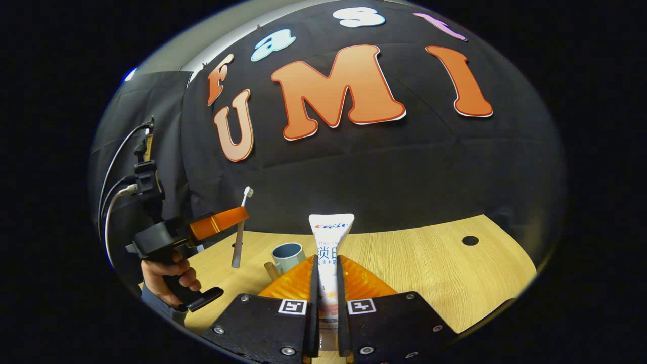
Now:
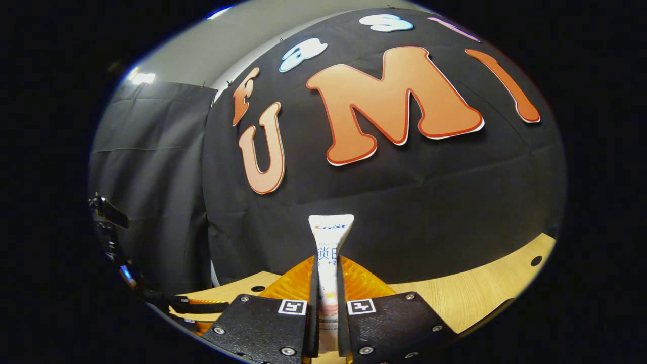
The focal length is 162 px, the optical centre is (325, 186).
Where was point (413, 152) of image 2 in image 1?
[344, 133]
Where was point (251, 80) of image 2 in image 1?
[226, 65]
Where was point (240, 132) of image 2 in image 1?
[215, 111]
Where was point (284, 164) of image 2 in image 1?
[252, 138]
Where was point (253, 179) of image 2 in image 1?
[228, 149]
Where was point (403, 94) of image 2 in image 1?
[342, 90]
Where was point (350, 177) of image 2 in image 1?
[299, 148]
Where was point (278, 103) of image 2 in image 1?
[248, 90]
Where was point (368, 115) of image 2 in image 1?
[313, 105]
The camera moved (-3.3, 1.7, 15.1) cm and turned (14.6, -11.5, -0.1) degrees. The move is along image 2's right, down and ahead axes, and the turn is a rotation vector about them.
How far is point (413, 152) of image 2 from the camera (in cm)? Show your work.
In image 1: (344, 133)
Lens distortion: too large to triangulate
Depth by eye ≈ 26.2 cm
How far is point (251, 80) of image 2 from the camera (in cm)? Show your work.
In image 1: (226, 65)
Lens distortion: too large to triangulate
Depth by eye ≈ 52.9 cm
